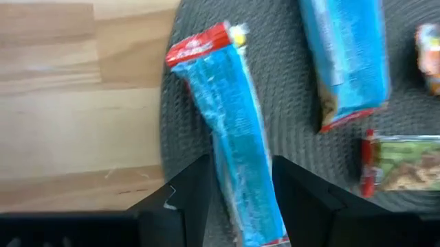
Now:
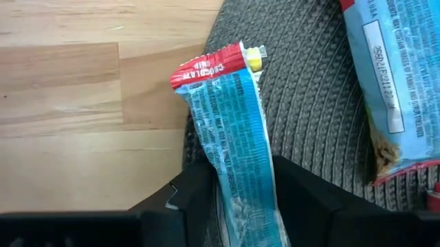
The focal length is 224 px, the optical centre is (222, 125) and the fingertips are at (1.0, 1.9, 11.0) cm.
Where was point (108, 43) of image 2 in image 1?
[81, 4]
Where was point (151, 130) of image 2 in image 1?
[129, 88]
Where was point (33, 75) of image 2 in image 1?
[3, 34]
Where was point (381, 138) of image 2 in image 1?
[325, 91]
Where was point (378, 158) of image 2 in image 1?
[324, 109]
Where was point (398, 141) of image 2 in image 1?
[337, 92]
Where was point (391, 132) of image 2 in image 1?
[332, 85]
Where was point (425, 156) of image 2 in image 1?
[358, 105]
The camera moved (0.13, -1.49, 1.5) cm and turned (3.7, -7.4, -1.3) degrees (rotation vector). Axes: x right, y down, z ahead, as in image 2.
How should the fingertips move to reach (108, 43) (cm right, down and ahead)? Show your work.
Match in image 1: (81, 4)
Lens distortion: small
With the camera's turn undone = (81, 4) rotated by (-3.7, 7.4, 1.3) degrees = (124, 27)
Parallax in x = 124 − 108 = 16 px
Pixels from centre = 124 − 222 = -98 px
Depth = (focal length × move right − pixels from centre × move ahead) / parallax = (224 × 0.13 − (-98) × 1.5) / 16 = (29.12 − (-147)) / 16 = 176.12 / 16 = 11.0 cm
Right of the camera = (x − centre x) × depth / focal length = (108 − 222) × 11.0 / 224 = -5.6 cm
Down from the camera = (y − centre y) × depth / focal length = (43 − 125) × 11.0 / 224 = -4.0 cm
Offset = (right, down, depth) − fingertips = (-5.6, -4.0, 11.0) − (1.0, 1.9, 11.0) = (-6.6, -5.9, 0.0) cm
If I closed now, would that point be between the fingertips? no
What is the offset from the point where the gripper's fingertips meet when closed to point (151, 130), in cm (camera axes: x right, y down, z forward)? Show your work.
Match in image 1: (129, 88)
Lens distortion: small
With the camera's turn undone = (129, 88) rotated by (-3.7, 7.4, 1.3) degrees = (163, 102)
Parallax in y = 102 − 130 = -28 px
Pixels from centre = 102 − 125 = -23 px
Depth = (focal length × move down − pixels from centre × move ahead) / parallax = (224 × (-1.49) − (-23) × 1.5) / (-28) = (-333.76 − (-34.5)) / (-28) = -299.26 / (-28) = 10.7 cm
Right of the camera = (x − centre x) × depth / focal length = (151 − 222) × 10.7 / 224 = -3.4 cm
Down from the camera = (y − centre y) × depth / focal length = (130 − 125) × 10.7 / 224 = 0.2 cm
Offset = (right, down, depth) − fingertips = (-3.4, 0.2, 10.7) − (1.0, 1.9, 11.0) = (-4.4, -1.7, -0.3) cm
If I closed now, would that point be between the fingertips? maybe
